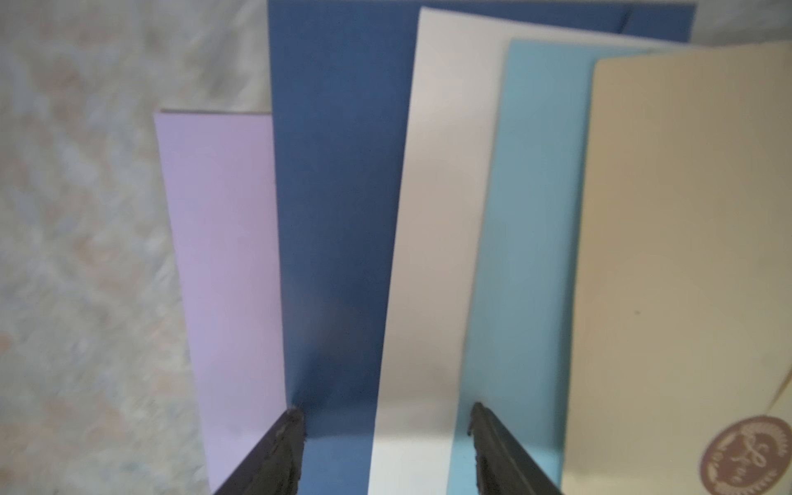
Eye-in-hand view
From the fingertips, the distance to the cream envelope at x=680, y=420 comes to 3.7 inches.
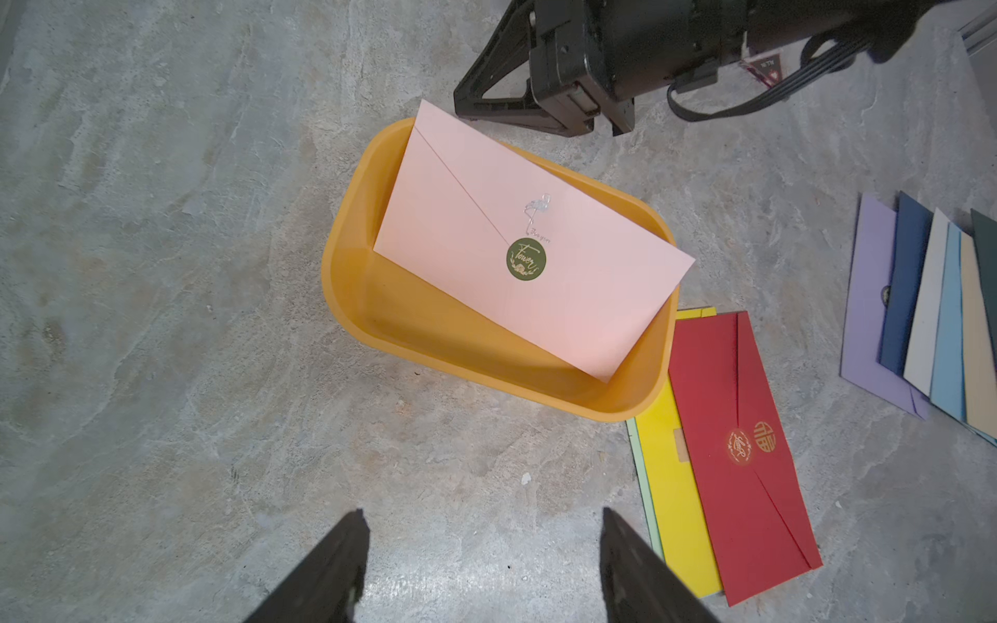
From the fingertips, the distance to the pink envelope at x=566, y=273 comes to 7.8 inches.
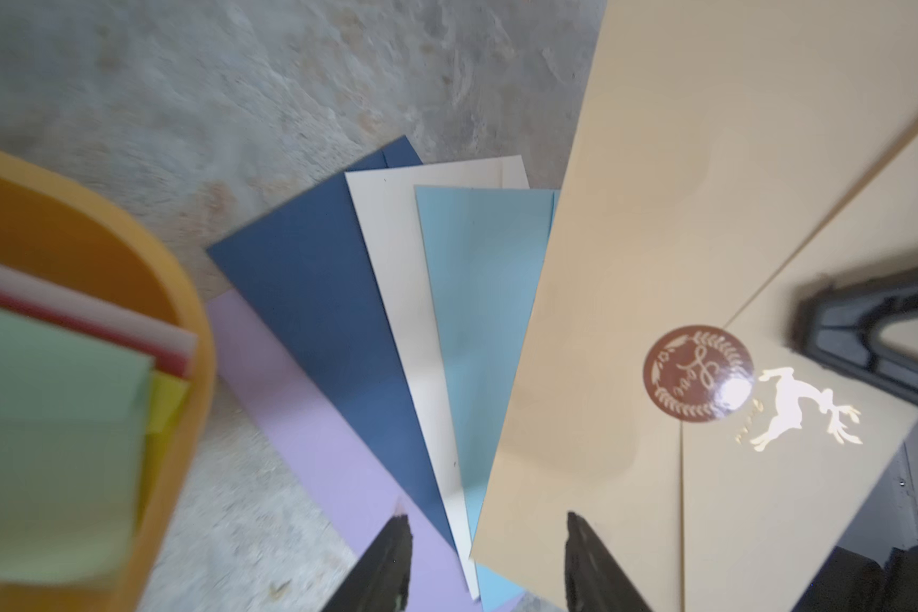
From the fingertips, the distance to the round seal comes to 3.2 inches.
